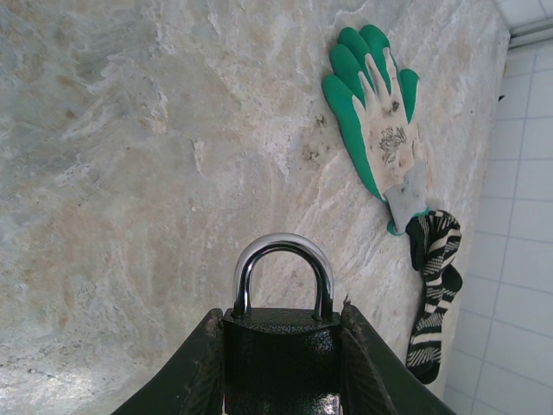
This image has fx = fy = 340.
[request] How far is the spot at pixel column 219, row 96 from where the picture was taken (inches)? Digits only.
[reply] 9.6
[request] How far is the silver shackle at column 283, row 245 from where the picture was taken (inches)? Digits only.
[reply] 3.7
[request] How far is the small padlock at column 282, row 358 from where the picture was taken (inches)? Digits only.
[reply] 3.4
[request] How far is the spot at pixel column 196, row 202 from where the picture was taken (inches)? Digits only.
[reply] 9.4
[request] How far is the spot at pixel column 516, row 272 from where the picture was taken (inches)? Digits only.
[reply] 21.9
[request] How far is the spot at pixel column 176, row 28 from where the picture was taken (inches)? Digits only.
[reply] 8.6
